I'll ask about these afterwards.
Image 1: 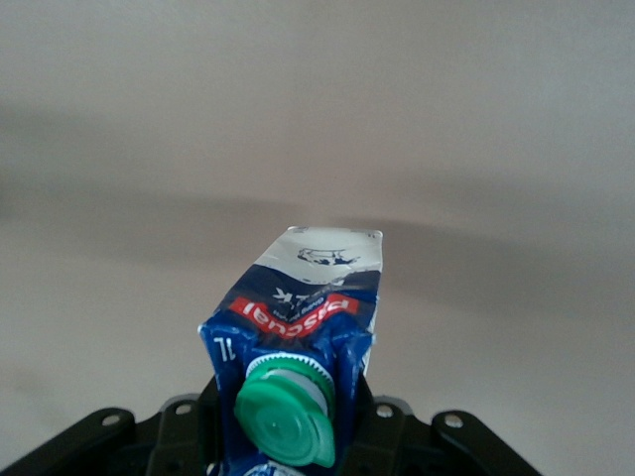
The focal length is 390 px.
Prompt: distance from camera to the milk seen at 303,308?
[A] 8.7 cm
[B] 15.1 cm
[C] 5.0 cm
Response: [B] 15.1 cm

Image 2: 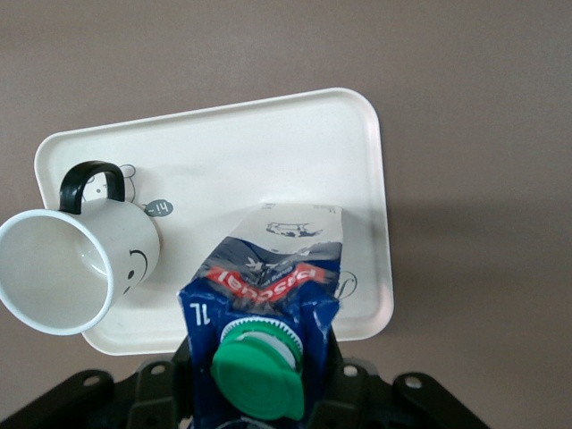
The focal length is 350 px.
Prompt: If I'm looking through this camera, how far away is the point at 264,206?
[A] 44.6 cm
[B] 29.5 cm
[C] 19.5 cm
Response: [B] 29.5 cm

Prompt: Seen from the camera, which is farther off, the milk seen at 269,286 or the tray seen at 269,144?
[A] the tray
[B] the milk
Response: [A] the tray

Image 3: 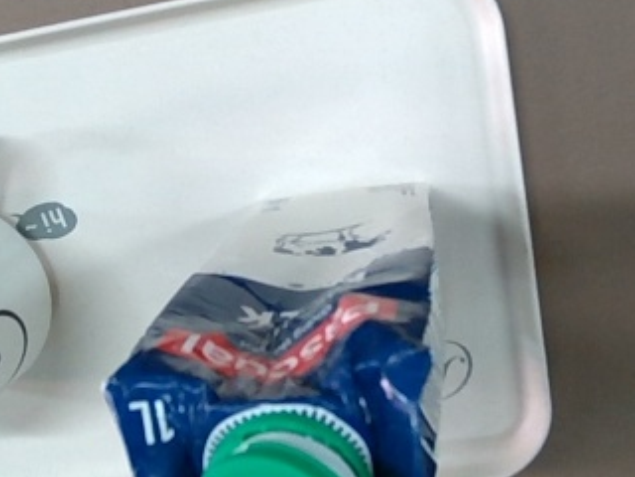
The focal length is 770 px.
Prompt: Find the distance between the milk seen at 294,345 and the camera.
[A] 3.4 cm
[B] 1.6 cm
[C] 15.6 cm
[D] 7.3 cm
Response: [C] 15.6 cm

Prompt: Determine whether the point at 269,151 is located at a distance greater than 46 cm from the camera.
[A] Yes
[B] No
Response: [B] No

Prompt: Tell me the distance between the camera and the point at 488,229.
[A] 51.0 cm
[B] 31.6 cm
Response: [B] 31.6 cm

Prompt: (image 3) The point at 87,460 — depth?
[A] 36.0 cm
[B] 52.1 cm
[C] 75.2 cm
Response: [A] 36.0 cm

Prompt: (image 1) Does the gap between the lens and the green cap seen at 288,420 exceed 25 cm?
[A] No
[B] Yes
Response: [A] No

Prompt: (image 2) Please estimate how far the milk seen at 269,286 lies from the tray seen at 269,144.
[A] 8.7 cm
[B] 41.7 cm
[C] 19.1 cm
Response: [C] 19.1 cm

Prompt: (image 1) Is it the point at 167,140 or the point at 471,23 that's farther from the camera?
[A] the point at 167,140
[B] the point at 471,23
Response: [A] the point at 167,140

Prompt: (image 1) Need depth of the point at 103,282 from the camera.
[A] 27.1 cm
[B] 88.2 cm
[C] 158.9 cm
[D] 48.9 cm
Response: [D] 48.9 cm

